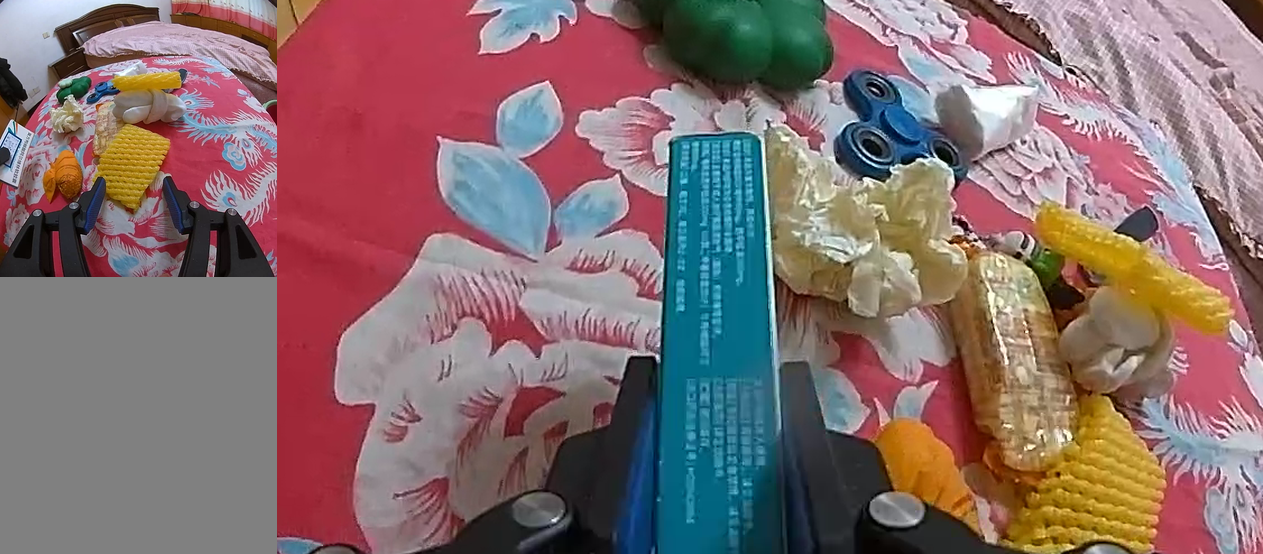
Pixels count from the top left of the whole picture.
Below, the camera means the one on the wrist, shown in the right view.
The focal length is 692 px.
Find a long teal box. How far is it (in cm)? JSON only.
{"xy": [715, 315], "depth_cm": 11.4}
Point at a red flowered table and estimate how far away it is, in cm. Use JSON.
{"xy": [311, 246], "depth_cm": 17.0}
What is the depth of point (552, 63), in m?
0.256
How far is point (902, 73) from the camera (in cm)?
36.2
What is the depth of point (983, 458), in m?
0.216
